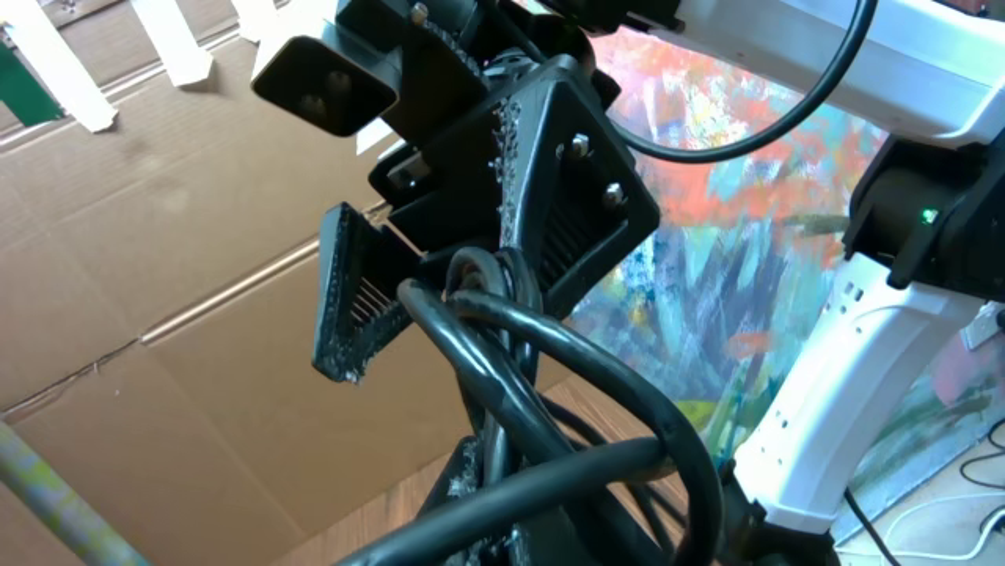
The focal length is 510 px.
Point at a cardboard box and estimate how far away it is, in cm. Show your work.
Pixel: (217, 448)
Endpoints: (117, 125), (314, 532)
Span in pixels = sqrt((314 - 117)**2 + (532 - 125)**2) = 452 px
True span ~ 70.3 cm
Distance from the camera = focal length * true span / span in pixels = 510 * 70.3 / 452 = 79.3 cm
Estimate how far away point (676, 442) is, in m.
0.079
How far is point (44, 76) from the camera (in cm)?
64.9
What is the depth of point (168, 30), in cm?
67.2
